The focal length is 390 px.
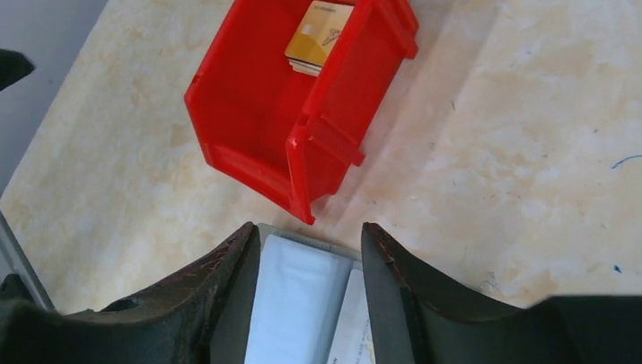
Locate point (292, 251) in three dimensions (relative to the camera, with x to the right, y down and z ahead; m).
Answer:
(-0.019, 0.047, 0.264)

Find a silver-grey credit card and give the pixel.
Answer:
(355, 344)

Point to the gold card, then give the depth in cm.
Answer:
(319, 34), 31.7 cm

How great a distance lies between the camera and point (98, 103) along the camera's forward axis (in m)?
0.516

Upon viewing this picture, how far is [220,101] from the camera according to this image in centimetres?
30.1

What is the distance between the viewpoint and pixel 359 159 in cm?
27.9

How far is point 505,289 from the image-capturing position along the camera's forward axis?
218mm

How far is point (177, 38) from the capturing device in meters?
0.462

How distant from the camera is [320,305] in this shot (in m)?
0.256

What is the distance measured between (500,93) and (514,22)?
53 millimetres

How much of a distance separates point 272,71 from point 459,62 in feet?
0.495

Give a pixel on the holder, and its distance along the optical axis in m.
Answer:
(295,304), 0.259 m

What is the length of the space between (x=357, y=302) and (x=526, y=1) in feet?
0.751

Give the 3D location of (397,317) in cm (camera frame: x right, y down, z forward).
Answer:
(1.6, 2.9, 8.3)

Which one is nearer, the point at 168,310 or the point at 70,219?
the point at 168,310

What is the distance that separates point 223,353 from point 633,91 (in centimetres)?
24.8

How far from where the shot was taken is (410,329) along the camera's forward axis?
2.83 inches

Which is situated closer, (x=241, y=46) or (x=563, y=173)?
(x=563, y=173)

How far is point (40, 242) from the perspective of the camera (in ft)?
1.624

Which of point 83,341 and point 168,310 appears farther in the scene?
point 168,310
